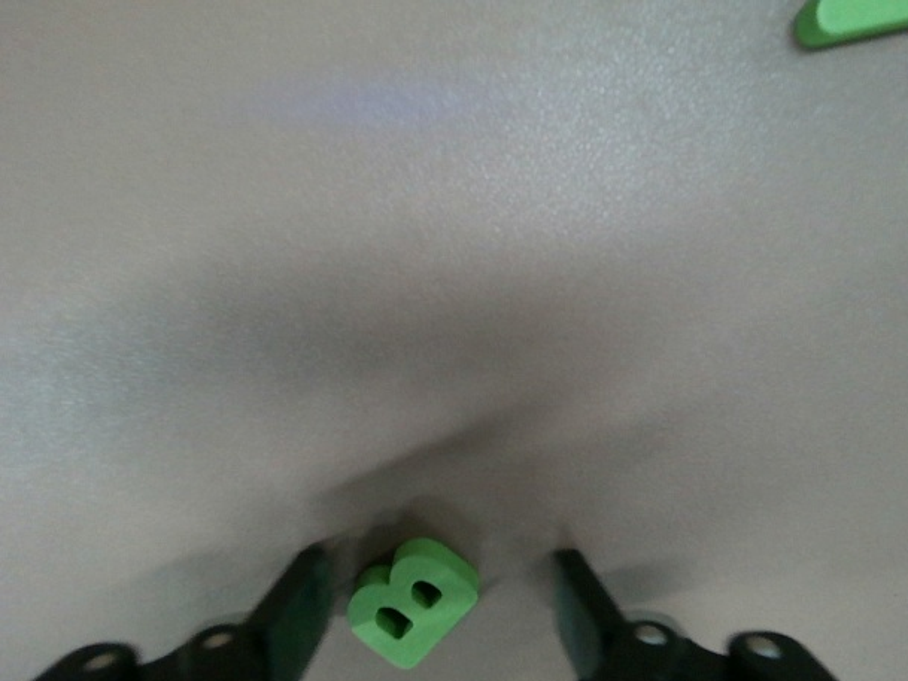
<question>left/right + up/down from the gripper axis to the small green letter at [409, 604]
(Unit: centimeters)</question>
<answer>Left by 0.7 cm, down by 0.0 cm</answer>
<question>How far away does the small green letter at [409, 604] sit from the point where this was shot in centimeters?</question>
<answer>14.6 cm</answer>
